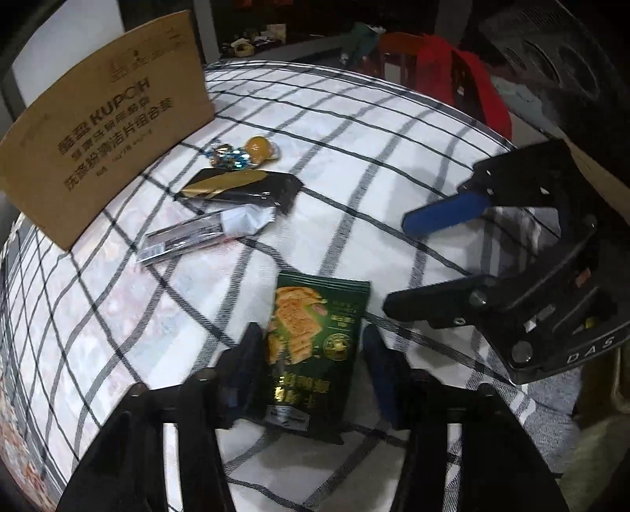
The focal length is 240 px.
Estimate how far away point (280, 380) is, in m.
0.105
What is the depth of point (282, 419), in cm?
9.6
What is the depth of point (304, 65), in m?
0.321
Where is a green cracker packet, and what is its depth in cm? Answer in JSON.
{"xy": [302, 388], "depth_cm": 10.2}
